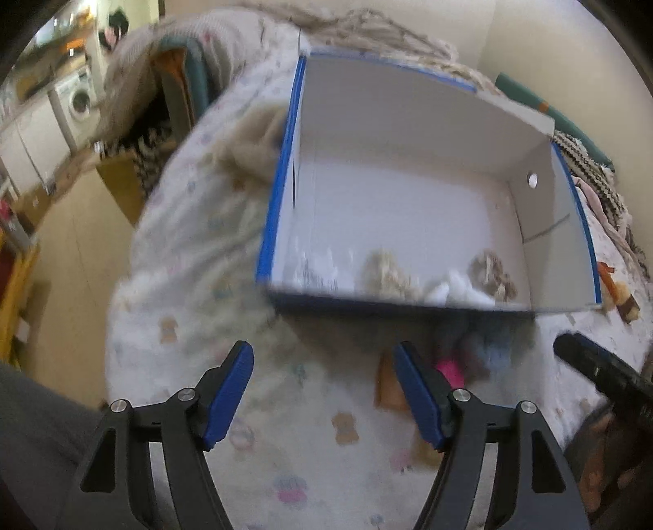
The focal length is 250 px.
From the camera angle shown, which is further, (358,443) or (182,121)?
(182,121)

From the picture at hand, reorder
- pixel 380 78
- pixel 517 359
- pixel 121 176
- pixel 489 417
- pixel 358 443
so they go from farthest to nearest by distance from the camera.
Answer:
pixel 121 176 > pixel 517 359 > pixel 380 78 > pixel 358 443 > pixel 489 417

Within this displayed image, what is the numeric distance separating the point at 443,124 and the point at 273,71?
475 mm

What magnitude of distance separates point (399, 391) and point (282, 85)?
0.647 metres

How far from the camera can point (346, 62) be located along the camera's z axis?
175 millimetres

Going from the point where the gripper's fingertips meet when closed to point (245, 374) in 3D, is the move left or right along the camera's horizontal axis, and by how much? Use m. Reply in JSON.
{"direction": "left", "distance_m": 0.033}

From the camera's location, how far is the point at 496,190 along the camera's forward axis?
298 mm

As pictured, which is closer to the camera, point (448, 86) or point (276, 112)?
point (448, 86)

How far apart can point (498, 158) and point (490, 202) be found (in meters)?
0.068

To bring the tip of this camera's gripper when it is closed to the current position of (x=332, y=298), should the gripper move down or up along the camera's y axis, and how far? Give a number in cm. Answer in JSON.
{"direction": "up", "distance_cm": 2.4}

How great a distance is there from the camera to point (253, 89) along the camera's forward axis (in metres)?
0.419

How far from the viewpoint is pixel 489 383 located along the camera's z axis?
0.200m

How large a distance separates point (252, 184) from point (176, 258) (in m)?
0.135

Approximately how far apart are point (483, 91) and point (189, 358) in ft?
2.117

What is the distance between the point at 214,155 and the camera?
290 mm

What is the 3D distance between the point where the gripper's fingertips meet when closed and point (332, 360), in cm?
8.2

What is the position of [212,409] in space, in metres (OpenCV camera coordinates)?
(-0.035, 0.042, 0.066)

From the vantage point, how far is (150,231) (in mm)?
242

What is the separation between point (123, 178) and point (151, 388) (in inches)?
28.12

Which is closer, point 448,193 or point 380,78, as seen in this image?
point 380,78

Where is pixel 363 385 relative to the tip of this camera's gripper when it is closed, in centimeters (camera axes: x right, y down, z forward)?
(3.3, 5.6, 6.5)

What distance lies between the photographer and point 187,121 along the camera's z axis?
1.282ft

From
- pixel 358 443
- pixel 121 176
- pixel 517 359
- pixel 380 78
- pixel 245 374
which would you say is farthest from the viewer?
pixel 121 176

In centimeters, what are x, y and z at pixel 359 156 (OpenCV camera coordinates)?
(4.5, -15.1, 28.6)

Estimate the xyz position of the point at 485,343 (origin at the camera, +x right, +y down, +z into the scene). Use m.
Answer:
(0.131, 0.054, 0.169)

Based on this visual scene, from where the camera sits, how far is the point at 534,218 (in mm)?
257

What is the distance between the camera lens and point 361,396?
190 mm
